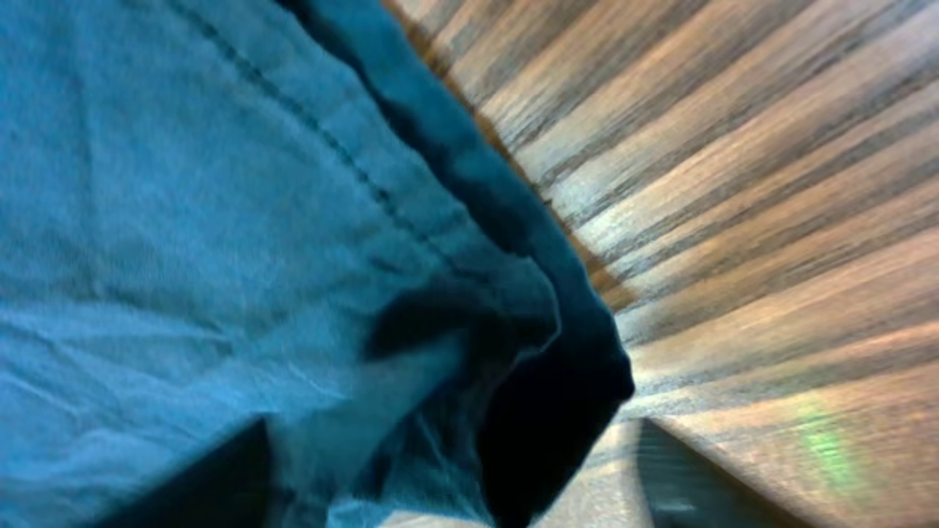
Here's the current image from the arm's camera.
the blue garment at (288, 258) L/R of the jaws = left
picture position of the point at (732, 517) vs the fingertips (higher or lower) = lower
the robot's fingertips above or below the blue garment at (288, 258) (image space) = below
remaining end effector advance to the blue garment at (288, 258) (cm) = 0.8
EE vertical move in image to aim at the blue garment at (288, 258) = up
